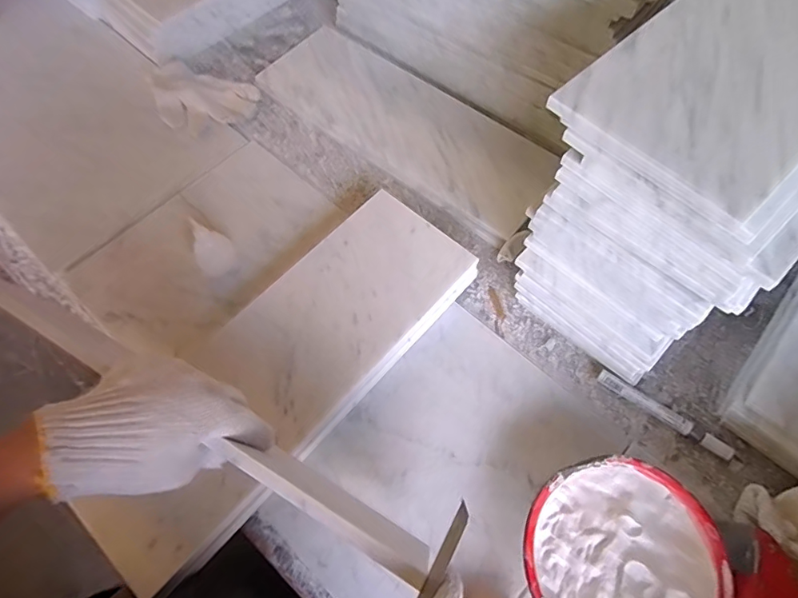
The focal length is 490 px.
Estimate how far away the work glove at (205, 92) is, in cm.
72.5
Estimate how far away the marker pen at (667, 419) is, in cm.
50.9
